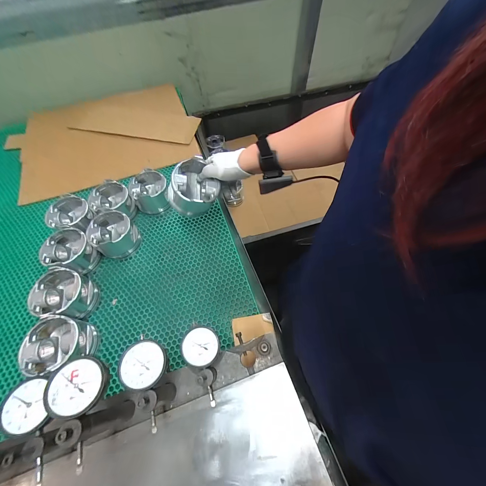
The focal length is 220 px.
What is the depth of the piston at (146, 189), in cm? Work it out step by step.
Endpoints: (148, 169), (148, 214)
Physical size ≈ 12.9 cm
Size in pixels = 214 - 169 = 45 px
Depth = focal length * physical size / size in pixels = 220 * 12.9 / 45 = 63.1 cm
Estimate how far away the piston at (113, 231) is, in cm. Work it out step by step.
Endpoints: (94, 216), (135, 251)
Physical size ≈ 13.6 cm
Size in pixels = sqrt((135 - 94)^2 + (251 - 216)^2) = 54 px
Depth = focal length * physical size / size in pixels = 220 * 13.6 / 54 = 55.4 cm
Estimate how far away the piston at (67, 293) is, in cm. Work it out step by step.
Endpoints: (28, 294), (99, 294)
Physical size ≈ 15.6 cm
Size in pixels = 99 - 28 = 71 px
Depth = focal length * physical size / size in pixels = 220 * 15.6 / 71 = 48.3 cm
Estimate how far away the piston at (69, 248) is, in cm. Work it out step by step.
Endpoints: (38, 253), (100, 254)
Physical size ≈ 15.0 cm
Size in pixels = sqrt((100 - 38)^2 + (254 - 253)^2) = 62 px
Depth = focal length * physical size / size in pixels = 220 * 15.0 / 62 = 53.2 cm
